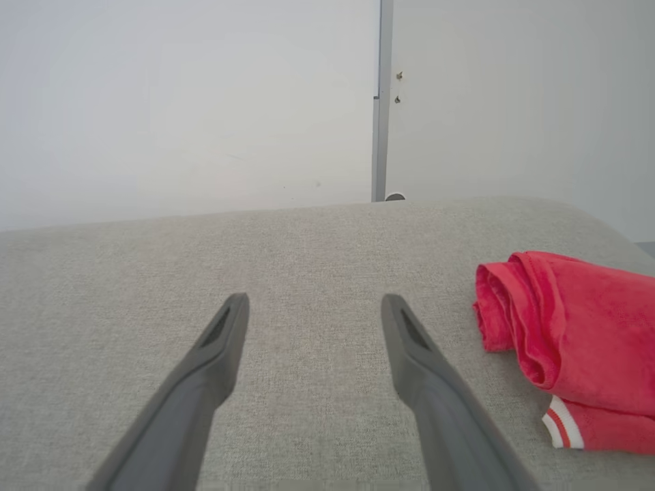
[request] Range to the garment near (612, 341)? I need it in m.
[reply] 0.194 m.
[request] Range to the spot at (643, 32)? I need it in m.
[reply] 0.591 m.
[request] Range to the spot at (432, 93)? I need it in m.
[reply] 0.626 m.
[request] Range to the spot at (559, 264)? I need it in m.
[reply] 0.240 m.
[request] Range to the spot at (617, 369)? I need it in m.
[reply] 0.181 m.
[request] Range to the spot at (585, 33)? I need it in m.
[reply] 0.592 m.
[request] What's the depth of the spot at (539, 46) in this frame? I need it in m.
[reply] 0.599 m.
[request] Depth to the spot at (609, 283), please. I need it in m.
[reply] 0.226 m.
